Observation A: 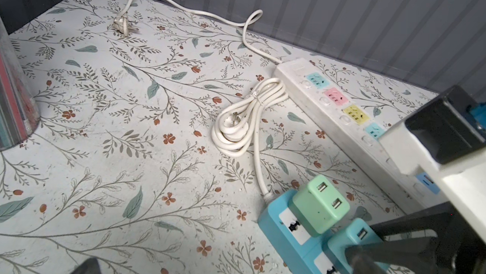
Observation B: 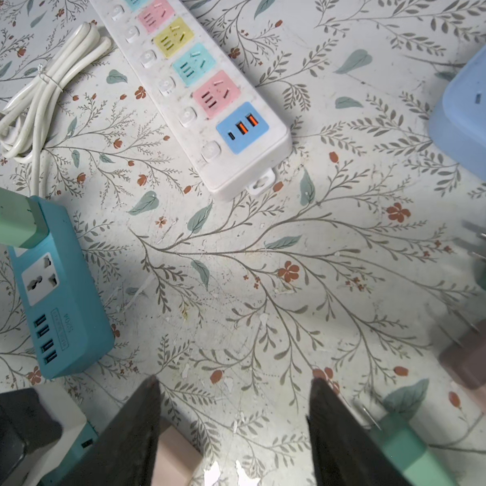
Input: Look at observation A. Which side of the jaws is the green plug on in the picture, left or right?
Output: right
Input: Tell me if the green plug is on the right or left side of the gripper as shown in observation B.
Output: left
